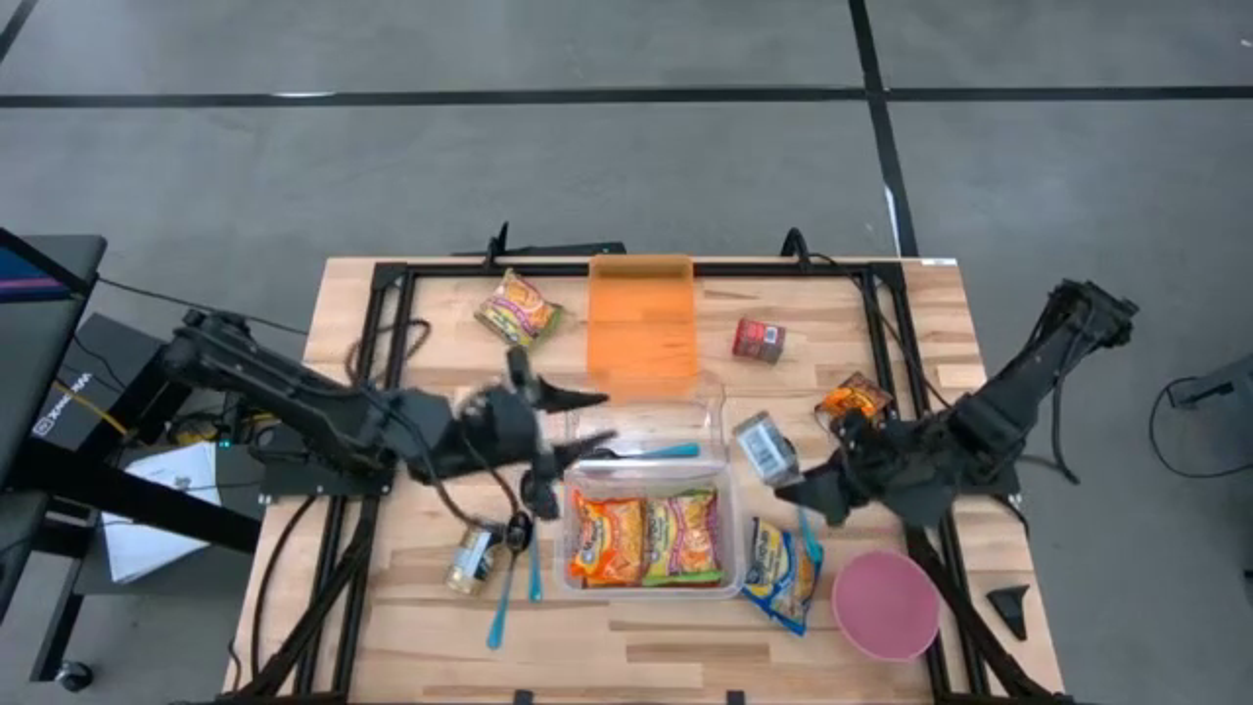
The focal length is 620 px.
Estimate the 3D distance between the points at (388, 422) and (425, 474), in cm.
9.0
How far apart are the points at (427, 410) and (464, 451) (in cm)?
7.9
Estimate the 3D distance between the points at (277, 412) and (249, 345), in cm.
18.1
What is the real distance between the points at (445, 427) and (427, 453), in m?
0.027
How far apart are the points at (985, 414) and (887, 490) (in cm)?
13.2
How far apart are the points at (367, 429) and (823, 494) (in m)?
0.480
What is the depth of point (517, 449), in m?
0.595
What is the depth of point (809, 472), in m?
0.794
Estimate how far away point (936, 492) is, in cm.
60.4
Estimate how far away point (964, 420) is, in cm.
65.2
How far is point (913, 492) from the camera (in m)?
0.614
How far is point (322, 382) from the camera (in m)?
0.645
